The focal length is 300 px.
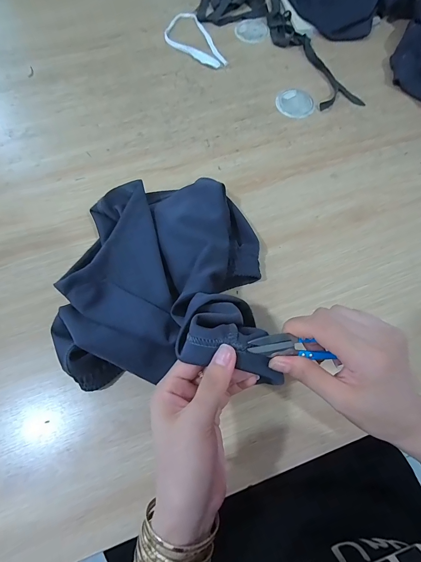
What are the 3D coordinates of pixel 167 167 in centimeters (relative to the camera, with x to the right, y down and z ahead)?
(-6.6, -17.6, 47.2)

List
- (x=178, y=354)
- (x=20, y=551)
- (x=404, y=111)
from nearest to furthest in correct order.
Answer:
(x=178, y=354), (x=20, y=551), (x=404, y=111)

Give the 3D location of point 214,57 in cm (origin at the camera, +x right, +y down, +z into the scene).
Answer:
(0.7, -41.0, 55.8)

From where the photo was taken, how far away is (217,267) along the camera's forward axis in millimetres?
354

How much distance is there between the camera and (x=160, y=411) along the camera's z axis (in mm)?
215

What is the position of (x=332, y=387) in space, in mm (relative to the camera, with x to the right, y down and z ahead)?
(88, 76, 218)

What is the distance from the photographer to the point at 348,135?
507mm

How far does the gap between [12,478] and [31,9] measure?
78.9 cm

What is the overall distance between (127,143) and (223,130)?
15.7 centimetres

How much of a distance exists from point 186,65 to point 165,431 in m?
0.60

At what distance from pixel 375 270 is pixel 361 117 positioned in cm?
28.8

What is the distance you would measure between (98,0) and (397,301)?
76.5 cm

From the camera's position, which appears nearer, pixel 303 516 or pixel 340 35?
pixel 303 516

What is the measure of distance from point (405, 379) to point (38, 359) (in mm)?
382

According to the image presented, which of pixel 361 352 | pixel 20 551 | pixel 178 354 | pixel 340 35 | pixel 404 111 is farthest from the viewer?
pixel 340 35

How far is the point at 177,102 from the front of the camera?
52.1 cm

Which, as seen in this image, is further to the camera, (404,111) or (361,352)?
(404,111)

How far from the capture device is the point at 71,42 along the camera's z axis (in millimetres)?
561

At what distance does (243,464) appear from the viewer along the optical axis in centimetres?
33.7

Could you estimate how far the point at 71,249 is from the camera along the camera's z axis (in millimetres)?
424

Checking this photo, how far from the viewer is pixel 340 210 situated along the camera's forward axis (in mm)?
452

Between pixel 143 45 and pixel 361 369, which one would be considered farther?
pixel 143 45

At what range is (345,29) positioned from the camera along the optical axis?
576 millimetres
